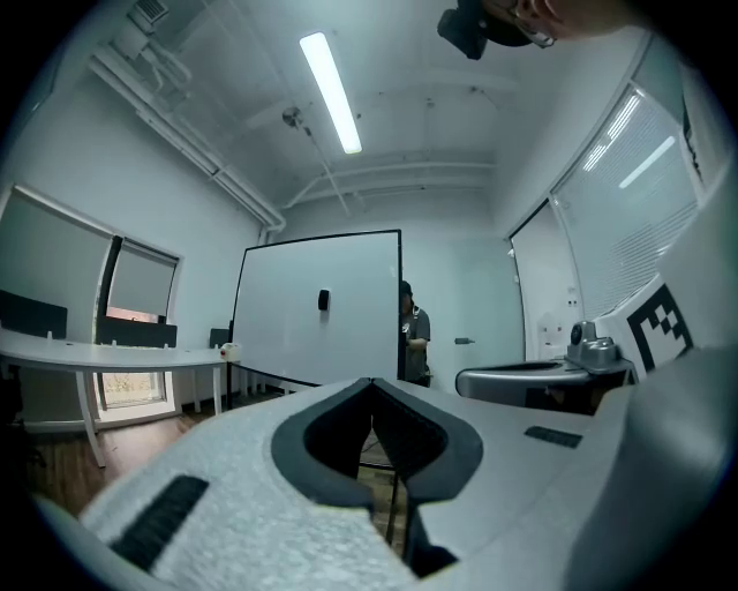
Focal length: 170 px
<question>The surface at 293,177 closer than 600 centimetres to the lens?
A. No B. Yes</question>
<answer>B. Yes</answer>
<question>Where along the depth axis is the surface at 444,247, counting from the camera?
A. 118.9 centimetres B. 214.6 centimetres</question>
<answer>B. 214.6 centimetres</answer>
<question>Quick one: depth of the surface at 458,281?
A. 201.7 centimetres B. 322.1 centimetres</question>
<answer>A. 201.7 centimetres</answer>
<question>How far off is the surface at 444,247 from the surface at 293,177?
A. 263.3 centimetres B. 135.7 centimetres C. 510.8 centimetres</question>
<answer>A. 263.3 centimetres</answer>
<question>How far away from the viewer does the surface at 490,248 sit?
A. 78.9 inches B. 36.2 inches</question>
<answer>A. 78.9 inches</answer>
